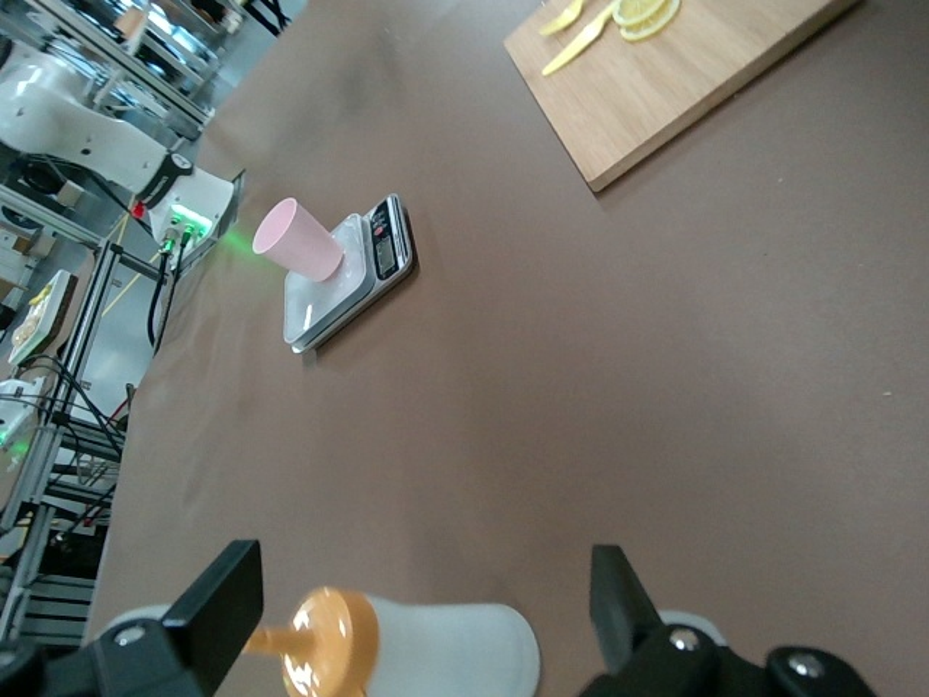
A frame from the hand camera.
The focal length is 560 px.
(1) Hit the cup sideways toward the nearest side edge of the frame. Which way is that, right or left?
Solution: left
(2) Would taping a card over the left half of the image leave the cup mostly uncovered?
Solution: no
